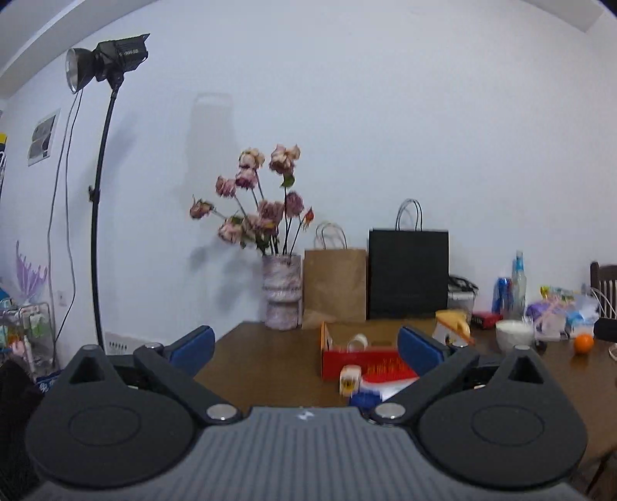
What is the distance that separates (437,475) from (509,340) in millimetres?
747

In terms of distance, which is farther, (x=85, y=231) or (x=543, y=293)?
(x=85, y=231)

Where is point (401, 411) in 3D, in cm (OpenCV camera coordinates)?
(2.3, 3.7, 5.9)

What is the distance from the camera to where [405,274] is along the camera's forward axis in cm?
86.3

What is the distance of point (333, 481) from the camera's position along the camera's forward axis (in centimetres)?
3.9

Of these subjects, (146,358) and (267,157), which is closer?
(146,358)

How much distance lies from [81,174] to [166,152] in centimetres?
60.5

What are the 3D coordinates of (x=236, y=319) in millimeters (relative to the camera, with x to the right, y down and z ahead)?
(-269, 237, 1055)

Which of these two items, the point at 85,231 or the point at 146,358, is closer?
the point at 146,358

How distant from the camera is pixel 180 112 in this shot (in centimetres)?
106.6

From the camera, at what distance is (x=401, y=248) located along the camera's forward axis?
86.8 centimetres

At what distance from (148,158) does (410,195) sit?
3.613ft

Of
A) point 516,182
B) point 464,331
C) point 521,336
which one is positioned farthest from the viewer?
point 516,182

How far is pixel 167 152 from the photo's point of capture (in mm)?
1076

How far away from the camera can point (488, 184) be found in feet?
3.007

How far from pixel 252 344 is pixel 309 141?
2.386ft

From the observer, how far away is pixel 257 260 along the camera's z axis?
1.038 metres

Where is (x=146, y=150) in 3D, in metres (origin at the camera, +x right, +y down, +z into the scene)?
(-0.726, -0.480, 1.092)

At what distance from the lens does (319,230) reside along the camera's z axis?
1.002m

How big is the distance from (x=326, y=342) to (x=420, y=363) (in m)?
0.535

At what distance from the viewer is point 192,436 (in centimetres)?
4.8

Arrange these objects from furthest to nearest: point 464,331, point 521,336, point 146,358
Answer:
point 464,331
point 521,336
point 146,358

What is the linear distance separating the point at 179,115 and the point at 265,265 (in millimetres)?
796
